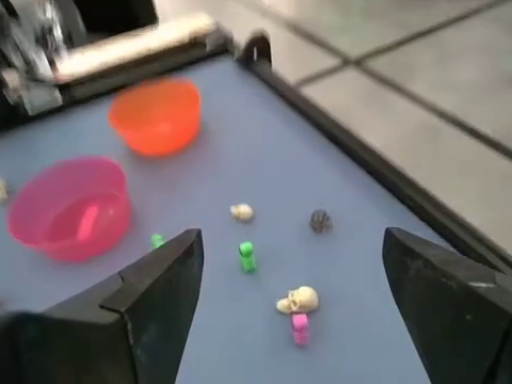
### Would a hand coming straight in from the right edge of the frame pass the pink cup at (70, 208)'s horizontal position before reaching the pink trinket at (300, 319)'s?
No.

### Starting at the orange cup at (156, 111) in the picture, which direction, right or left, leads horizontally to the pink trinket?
Right.

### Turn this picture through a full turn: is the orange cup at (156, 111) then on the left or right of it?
Left.

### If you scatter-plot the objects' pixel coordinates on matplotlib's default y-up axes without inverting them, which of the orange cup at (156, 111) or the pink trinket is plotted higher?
The pink trinket.

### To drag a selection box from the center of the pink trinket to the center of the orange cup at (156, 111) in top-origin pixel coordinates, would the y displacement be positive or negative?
Negative.

